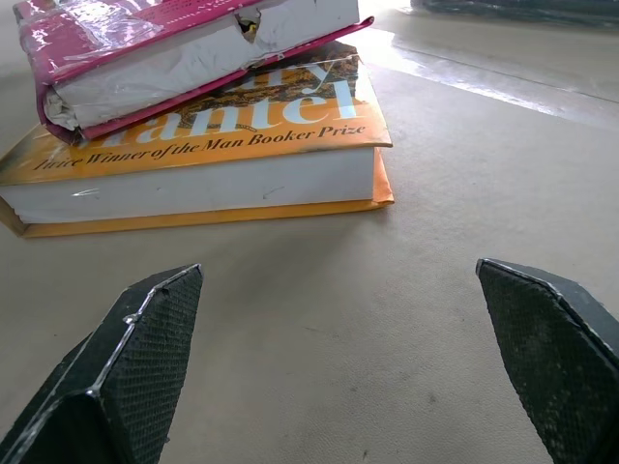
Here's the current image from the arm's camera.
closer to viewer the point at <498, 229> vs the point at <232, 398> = the point at <232, 398>
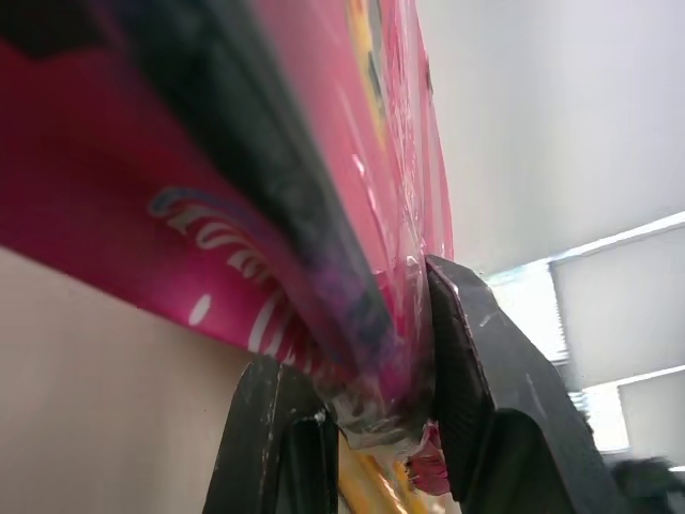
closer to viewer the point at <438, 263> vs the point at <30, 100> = the point at <30, 100>
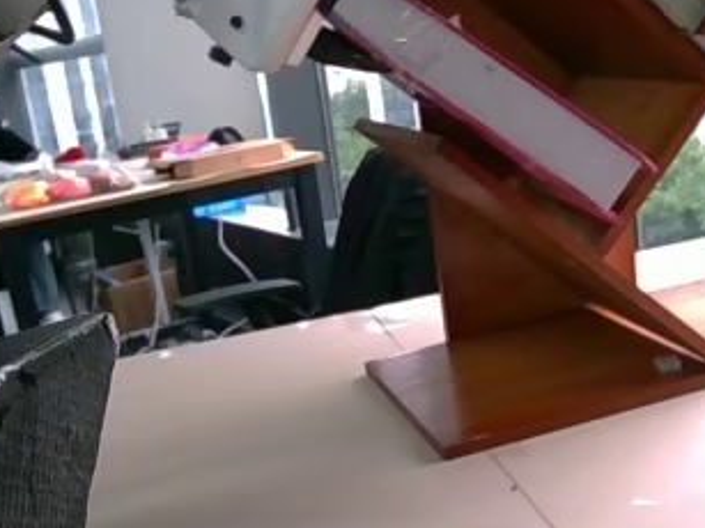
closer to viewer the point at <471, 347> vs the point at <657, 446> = the point at <657, 446>
